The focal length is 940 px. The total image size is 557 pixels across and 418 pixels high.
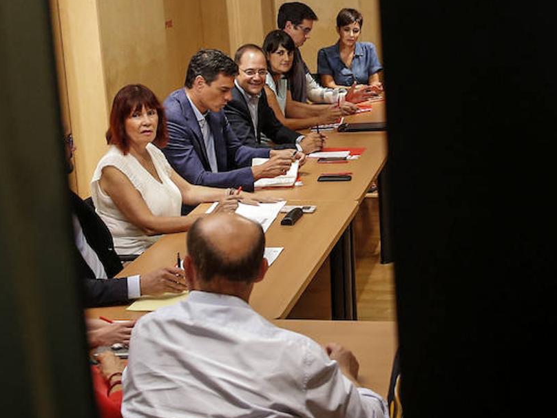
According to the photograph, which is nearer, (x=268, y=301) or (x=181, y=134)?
(x=268, y=301)

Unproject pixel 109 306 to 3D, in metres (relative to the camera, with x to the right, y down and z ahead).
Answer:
(-0.51, 0.29, 2.87)

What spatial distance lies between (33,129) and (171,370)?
1.93 metres

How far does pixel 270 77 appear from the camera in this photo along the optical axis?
5728 millimetres

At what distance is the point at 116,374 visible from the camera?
2444mm

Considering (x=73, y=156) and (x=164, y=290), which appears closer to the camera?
(x=164, y=290)

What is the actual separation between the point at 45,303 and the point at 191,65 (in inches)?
165

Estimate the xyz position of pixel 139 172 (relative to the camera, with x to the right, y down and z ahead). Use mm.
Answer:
(-546, -144, 3715)

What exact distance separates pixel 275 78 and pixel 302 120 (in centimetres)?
32

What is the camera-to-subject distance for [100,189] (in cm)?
368

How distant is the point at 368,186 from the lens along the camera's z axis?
4304 mm

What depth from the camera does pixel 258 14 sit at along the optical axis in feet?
27.0

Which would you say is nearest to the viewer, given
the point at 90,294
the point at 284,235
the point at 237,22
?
the point at 90,294

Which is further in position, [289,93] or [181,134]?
[289,93]

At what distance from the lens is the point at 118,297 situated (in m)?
2.88

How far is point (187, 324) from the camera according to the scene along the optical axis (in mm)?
2174

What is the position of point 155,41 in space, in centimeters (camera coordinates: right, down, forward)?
(-89, -122, 684)

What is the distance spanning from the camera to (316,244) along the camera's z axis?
338 cm

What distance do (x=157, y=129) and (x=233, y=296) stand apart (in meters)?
1.61

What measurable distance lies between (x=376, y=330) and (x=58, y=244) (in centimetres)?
251

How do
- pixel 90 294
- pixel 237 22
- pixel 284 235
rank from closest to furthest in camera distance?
pixel 90 294 < pixel 284 235 < pixel 237 22

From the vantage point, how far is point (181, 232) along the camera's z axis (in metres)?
3.64

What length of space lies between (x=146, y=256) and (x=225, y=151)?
149 cm
